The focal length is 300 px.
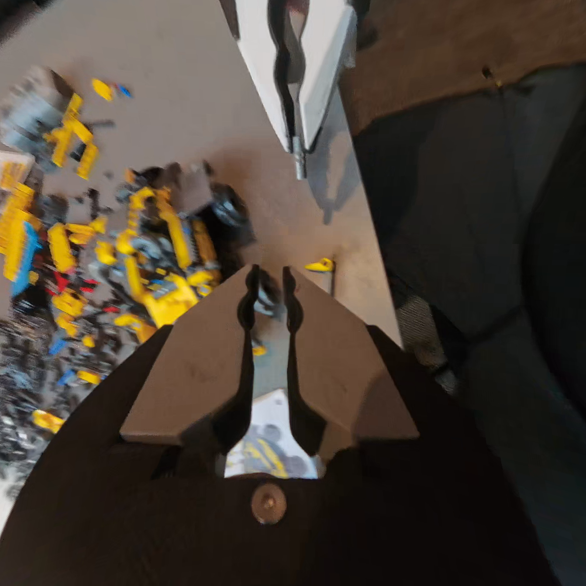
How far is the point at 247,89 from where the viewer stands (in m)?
0.279

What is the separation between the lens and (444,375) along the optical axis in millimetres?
367

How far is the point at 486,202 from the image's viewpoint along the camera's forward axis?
0.287m

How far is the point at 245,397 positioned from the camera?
0.072 meters

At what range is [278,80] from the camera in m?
0.166

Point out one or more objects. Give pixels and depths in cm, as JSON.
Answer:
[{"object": "pin", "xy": [300, 162], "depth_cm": 18.4}]

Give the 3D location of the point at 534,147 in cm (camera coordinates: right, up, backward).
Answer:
(20.7, 12.5, -27.5)

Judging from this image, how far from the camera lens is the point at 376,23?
975 mm

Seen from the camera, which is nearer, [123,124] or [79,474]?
[79,474]

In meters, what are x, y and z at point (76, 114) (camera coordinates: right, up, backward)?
(-0.269, 0.220, -0.350)

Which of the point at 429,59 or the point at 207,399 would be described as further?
the point at 429,59

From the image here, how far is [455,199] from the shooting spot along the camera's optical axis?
0.297 metres

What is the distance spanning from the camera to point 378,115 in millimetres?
943

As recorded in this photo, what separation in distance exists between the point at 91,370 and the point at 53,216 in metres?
0.188

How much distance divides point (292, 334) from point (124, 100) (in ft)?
1.228

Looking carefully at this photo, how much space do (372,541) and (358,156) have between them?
36.9cm

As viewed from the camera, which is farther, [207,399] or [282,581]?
[207,399]

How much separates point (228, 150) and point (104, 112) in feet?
0.629
